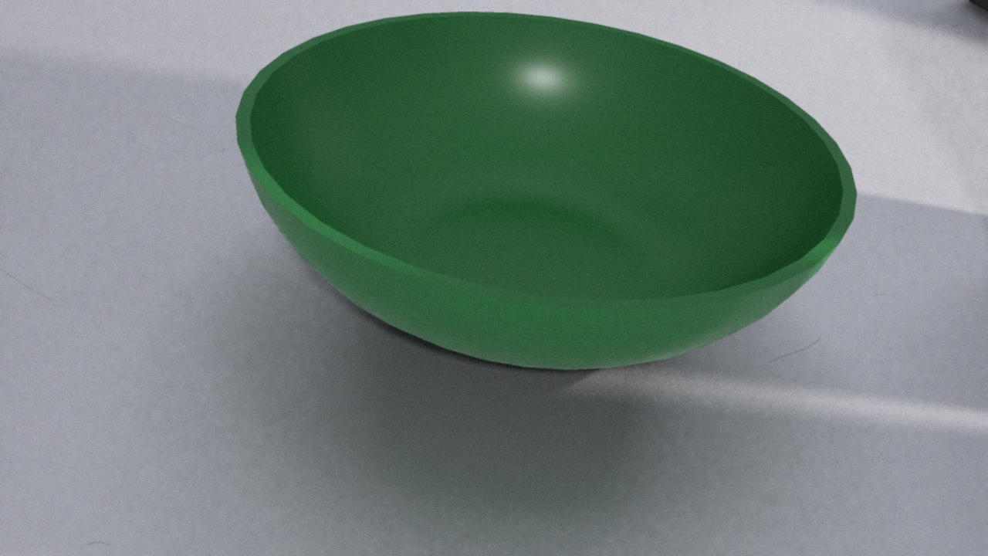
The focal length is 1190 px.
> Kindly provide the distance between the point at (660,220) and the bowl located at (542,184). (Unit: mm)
I'd say 34 mm.
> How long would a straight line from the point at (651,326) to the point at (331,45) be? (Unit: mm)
Just about 124 mm.
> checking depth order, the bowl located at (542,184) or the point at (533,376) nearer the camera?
The point at (533,376) is nearer the lens.
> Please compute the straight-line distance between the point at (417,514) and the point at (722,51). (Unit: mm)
Around 255 mm.
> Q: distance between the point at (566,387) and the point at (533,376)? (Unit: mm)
approx 7 mm
